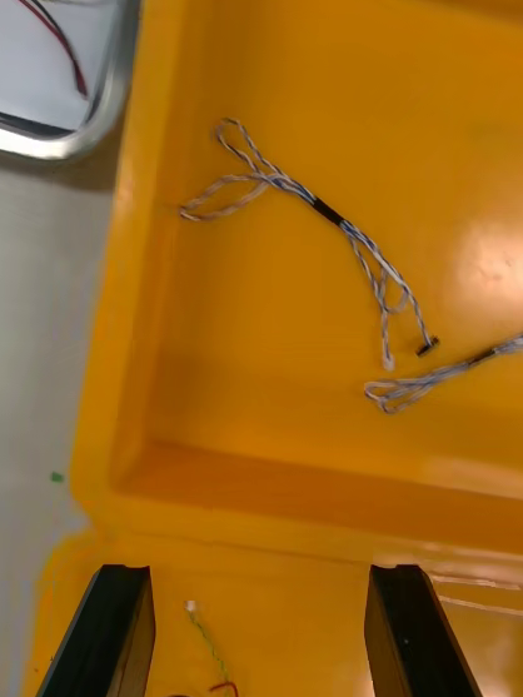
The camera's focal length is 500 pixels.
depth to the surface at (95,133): 10 in
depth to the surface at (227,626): 11 in
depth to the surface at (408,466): 11 in
